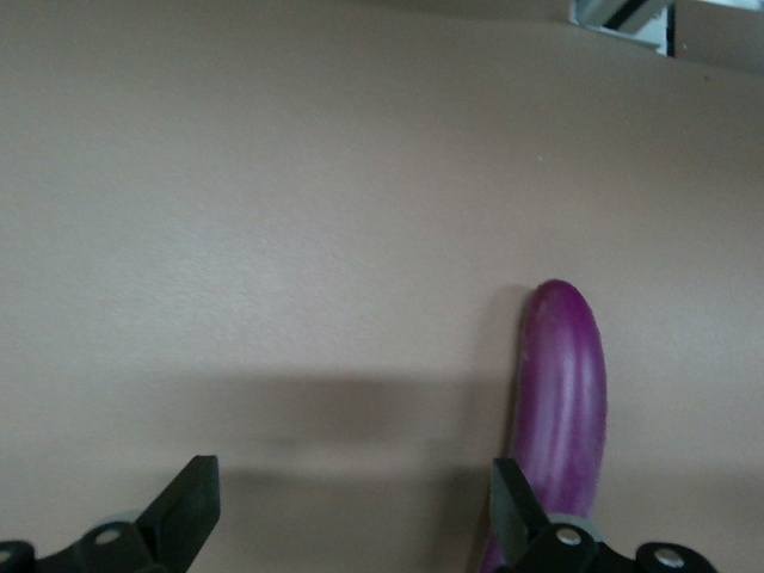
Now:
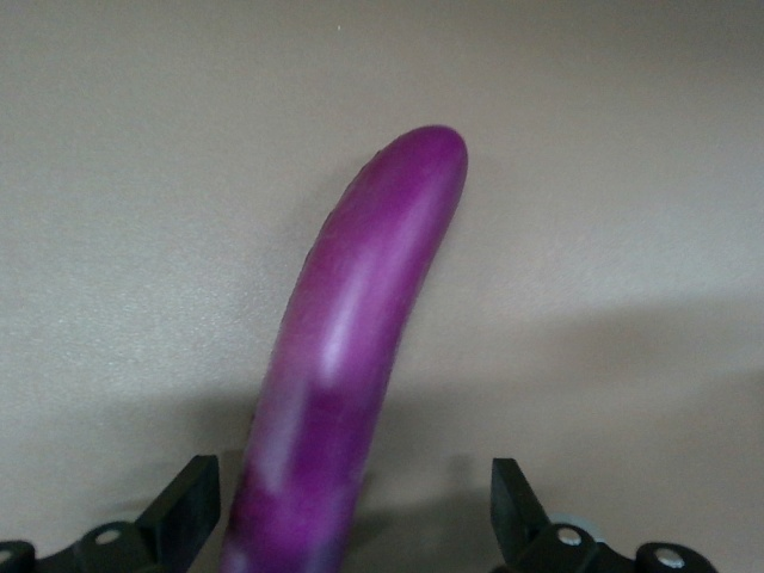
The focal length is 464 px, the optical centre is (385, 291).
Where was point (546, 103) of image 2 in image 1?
[698, 228]
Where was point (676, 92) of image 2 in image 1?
out of view
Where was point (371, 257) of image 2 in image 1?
[561, 362]
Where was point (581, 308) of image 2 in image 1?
[700, 407]
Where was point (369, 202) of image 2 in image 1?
[562, 318]
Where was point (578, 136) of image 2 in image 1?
[721, 259]
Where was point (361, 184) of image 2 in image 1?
[555, 300]
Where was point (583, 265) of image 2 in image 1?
[707, 371]
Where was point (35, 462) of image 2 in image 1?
[308, 463]
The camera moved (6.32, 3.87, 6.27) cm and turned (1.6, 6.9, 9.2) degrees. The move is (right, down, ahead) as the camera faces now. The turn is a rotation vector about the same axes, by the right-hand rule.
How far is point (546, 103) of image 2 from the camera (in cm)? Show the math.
Match in image 1: (698, 228)
Lens distortion: small
Without the rotation = (698, 228) rotated by (-1.6, -6.9, -9.2) degrees = (610, 204)
Disparity in y = 204 - 103 = 101 px
Pixels from centre = 204 - 291 = -87 px
Depth = (focal length * move down - pixels from centre * move ahead) / disparity = (464 * 3.87 - (-87) * 6.27) / 101 = (1795.68 - (-545.49)) / 101 = 2341.17 / 101 = 23.2 cm
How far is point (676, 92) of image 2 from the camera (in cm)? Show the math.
Match in image 1: out of view, so can't triangulate
Depth: about 25.9 cm
